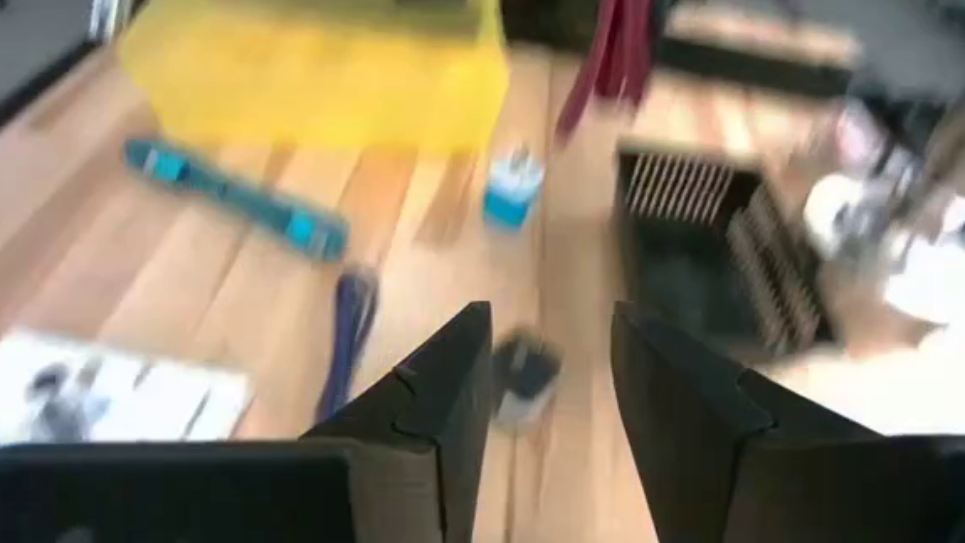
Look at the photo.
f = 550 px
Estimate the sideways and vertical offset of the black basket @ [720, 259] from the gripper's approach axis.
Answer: right by 0.14 metres and down by 0.10 metres
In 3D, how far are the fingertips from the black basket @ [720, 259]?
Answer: 0.32 metres
